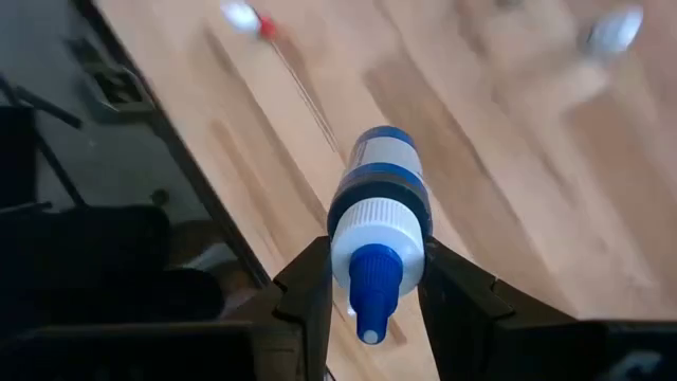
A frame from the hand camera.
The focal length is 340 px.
Query: the camera and the blue-capped food coloring bottle seen at 378,229 more than 20 cm apart? Reply YES or NO.
Result: NO
Query: distance camera pixel 435,30
I need it in centimetres. Leave out the unit.
Result: 24.2
Query: Is it pixel 113,75 or pixel 560,47 that's farther from the camera?
Result: pixel 113,75
